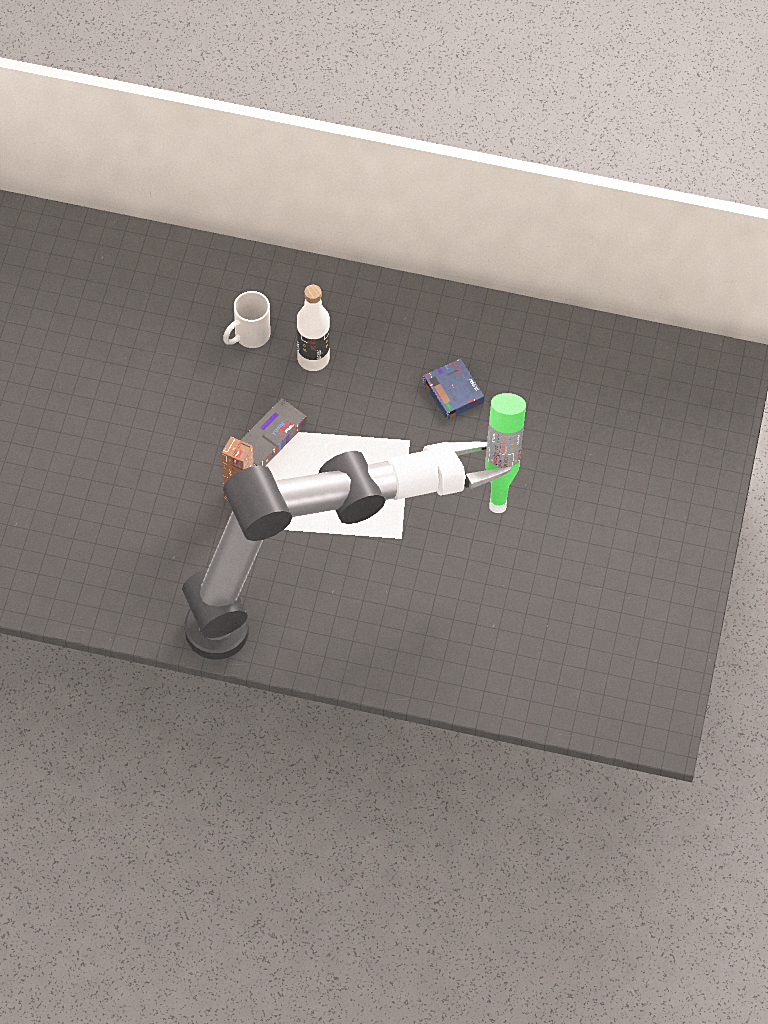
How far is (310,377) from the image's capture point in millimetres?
5465

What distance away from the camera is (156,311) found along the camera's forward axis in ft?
18.131

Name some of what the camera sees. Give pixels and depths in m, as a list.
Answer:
- bottle (313, 331): 5.348 m

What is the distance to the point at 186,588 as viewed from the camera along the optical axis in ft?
16.734

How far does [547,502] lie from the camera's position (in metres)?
5.350

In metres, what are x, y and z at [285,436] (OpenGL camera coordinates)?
(-0.181, 0.139, -5.371)

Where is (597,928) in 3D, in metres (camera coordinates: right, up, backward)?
(0.411, -0.802, -5.634)

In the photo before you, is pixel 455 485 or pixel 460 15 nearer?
pixel 455 485

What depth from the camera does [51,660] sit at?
19.284 ft

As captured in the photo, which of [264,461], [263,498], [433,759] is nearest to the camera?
[263,498]

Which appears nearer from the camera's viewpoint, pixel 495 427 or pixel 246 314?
pixel 495 427

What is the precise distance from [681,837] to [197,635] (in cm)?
114.4

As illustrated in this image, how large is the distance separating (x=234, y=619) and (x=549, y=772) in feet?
3.169

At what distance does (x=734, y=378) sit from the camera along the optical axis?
5.480 metres

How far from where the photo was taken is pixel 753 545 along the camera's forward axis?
19.775 feet

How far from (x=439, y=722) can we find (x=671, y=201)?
3.335 feet

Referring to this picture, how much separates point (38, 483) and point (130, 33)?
162.5 centimetres

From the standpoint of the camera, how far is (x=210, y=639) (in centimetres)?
517.1
